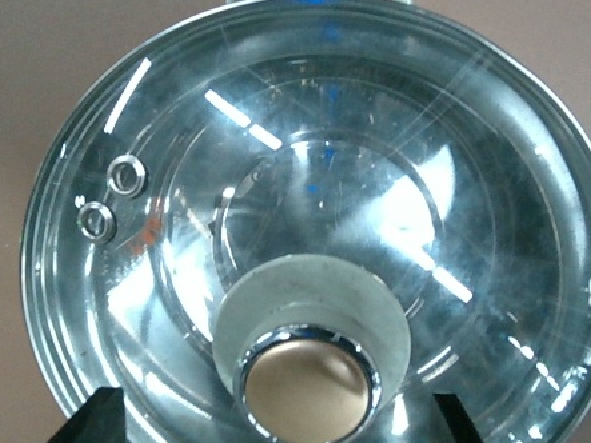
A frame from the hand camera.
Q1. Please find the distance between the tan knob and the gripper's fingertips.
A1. 2.3 cm

